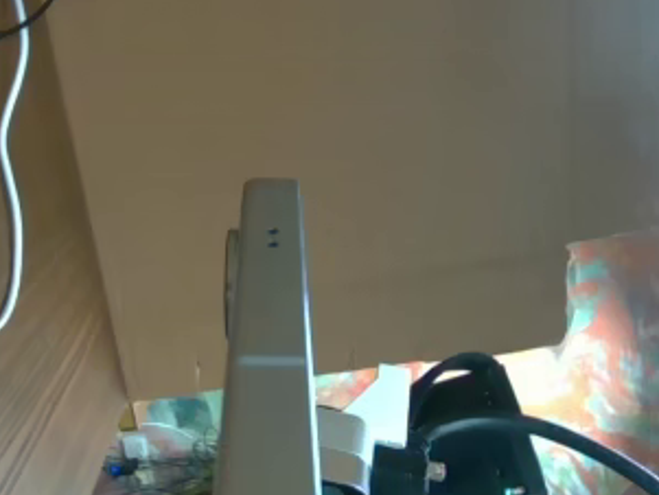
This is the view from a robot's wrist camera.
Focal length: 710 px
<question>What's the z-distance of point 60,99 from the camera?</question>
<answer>87.0 centimetres</answer>
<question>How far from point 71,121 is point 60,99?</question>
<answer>3.3 centimetres</answer>
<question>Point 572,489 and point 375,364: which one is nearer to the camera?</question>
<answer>point 375,364</answer>
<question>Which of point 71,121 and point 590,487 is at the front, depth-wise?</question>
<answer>point 71,121</answer>
